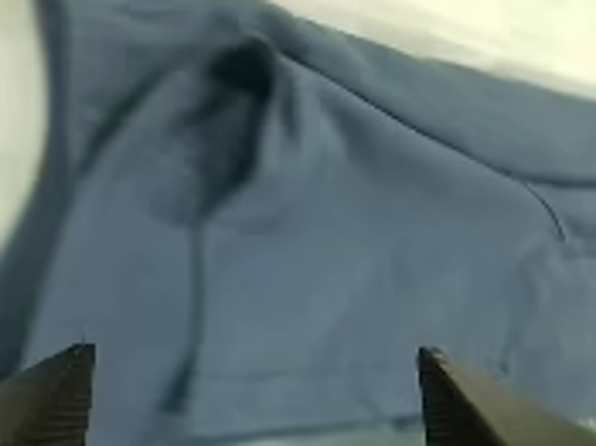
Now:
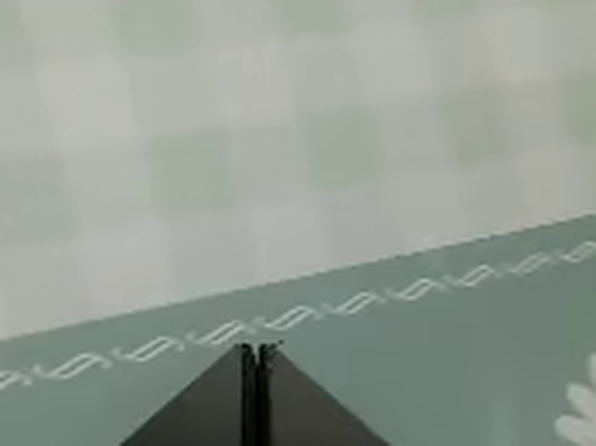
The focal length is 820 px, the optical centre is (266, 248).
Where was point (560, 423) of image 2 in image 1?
out of view
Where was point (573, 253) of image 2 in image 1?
out of view
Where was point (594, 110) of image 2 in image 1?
out of view
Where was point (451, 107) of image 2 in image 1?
out of view
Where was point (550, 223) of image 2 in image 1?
out of view
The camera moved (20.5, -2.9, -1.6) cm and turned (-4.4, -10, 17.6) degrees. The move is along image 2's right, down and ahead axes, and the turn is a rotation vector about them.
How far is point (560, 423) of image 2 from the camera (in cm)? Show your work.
Match in image 1: out of view, so can't triangulate
Depth ~ 44.7 cm
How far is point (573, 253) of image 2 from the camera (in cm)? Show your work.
Match in image 1: out of view, so can't triangulate
Depth ~ 45.5 cm
